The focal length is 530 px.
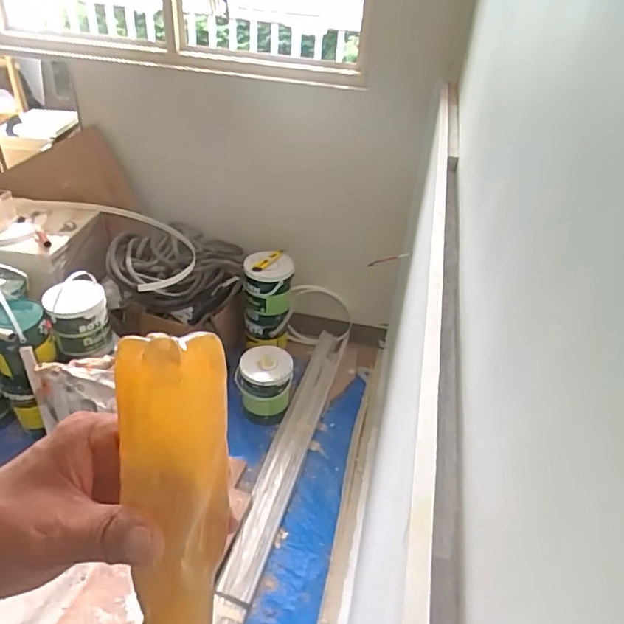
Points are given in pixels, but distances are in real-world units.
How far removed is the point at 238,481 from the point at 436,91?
1.25 meters

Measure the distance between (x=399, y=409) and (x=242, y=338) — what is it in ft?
2.12

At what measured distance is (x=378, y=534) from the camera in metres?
1.53

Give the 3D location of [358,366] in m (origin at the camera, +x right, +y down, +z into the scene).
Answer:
(0.180, 0.212, 2.048)

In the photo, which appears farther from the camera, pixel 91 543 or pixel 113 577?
pixel 113 577

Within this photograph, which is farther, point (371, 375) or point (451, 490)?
point (371, 375)

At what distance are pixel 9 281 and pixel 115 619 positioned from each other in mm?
1104

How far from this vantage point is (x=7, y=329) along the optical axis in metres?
1.53

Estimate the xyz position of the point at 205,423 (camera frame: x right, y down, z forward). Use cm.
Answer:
(-4.9, 5.1, 24.3)

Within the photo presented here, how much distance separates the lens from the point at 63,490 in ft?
0.82

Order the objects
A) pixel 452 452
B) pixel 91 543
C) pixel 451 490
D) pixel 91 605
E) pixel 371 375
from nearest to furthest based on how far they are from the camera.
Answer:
pixel 91 543 < pixel 451 490 < pixel 452 452 < pixel 91 605 < pixel 371 375

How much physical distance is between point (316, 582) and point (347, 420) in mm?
568

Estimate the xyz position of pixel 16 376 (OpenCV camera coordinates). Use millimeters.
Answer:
(-872, 191, 1570)

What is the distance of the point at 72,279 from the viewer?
167.4cm

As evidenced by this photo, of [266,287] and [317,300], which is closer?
[266,287]

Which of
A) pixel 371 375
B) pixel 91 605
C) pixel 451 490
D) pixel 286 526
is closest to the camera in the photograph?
pixel 451 490

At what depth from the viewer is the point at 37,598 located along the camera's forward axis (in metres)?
1.25

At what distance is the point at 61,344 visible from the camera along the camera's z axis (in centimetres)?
161.0

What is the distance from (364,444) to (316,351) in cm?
44.8

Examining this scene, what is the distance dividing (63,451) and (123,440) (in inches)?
1.48

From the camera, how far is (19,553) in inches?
9.36

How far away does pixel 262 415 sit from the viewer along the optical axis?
1.85 meters

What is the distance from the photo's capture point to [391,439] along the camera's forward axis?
5.942ft
